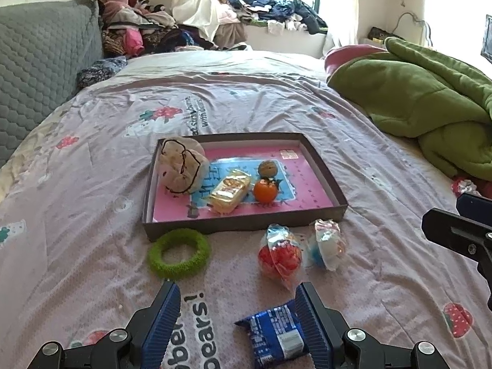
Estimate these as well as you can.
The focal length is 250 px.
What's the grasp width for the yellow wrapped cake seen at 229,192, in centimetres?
4.5 centimetres.
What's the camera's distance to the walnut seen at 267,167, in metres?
0.397 metres.
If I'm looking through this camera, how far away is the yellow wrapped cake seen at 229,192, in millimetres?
350 millimetres.
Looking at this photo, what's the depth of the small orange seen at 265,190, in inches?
14.1 inches.
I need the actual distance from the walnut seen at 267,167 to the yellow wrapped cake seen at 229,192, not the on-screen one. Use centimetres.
8.9 centimetres.
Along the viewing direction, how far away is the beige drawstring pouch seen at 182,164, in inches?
14.7 inches.
